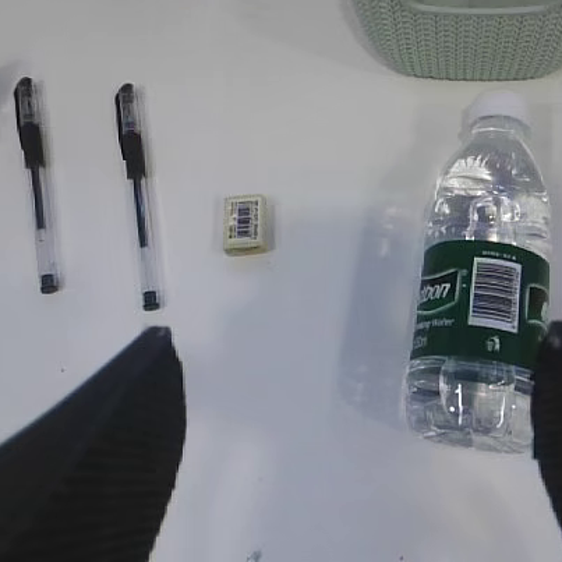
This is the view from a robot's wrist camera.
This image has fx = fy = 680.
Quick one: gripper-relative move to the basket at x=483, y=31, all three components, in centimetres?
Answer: Right by 7.2 cm / up by 0.6 cm / forward by 25.8 cm
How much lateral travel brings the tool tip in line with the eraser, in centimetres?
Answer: Left by 5.5 cm
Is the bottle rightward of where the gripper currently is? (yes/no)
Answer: Yes
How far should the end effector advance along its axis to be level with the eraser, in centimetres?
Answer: 23.6 cm
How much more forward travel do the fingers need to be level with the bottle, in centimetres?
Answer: 15.9 cm
